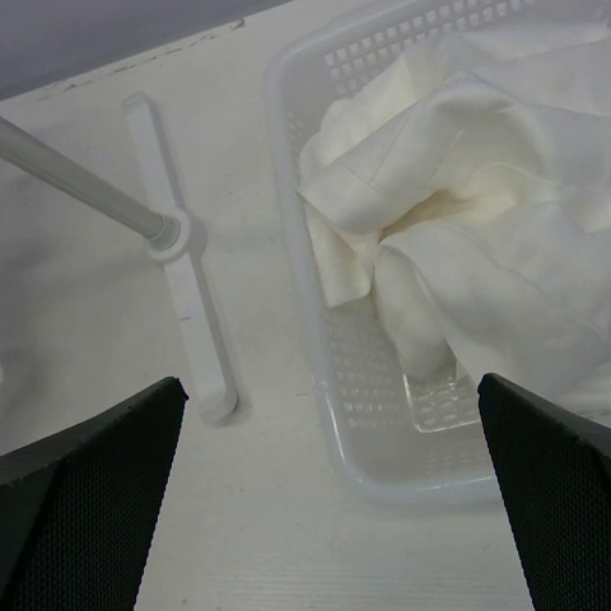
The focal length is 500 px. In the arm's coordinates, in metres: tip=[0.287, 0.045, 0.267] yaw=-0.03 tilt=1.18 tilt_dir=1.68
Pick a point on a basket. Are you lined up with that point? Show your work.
Basket: at (404, 439)
Where the gripper would land if lowered straight down: (438, 425)
Error right in the picture: about -0.021 m
Error up in the picture: about -0.011 m
Picture right, in the arm's axes = (cos(yaw), sin(yaw)) = (cos(-0.03), sin(-0.03)) = (1.000, -0.030)
Picture up, in the arm's axes = (-sin(yaw), cos(yaw)) = (0.030, 1.000)
Move = error right * picture right + error up * picture up = -0.021 * (1.000, -0.030) + (-0.011) * (0.030, 1.000) = (-0.021, -0.010) m
New position = tip + move = (0.287, 0.045) + (-0.021, -0.010) = (0.266, 0.035) m
Distance to move = sqrt((-0.021)^2 + (-0.010)^2) = 0.023 m
Lined up (within 0.02 m)? 0.023 >= 0.02, so no
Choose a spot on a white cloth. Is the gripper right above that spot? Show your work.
White cloth: at (474, 187)
Where the gripper would land if lowered straight down: (438, 425)
Error right in the picture: about 0.043 m
Error up in the picture: about 0.146 m
Picture right, in the arm's axes = (cos(yaw), sin(yaw)) = (cos(-0.03), sin(-0.03)) = (1.000, -0.030)
Picture up, in the arm's axes = (-sin(yaw), cos(yaw)) = (0.030, 1.000)
Move = error right * picture right + error up * picture up = 0.043 * (1.000, -0.030) + 0.146 * (0.030, 1.000) = (0.047, 0.145) m
New position = tip + move = (0.287, 0.045) + (0.047, 0.145) = (0.334, 0.190) m
Distance to move = sqrt(0.047^2 + 0.145^2) = 0.152 m
Lined up (within 0.02 m)? 0.152 >= 0.02, so no
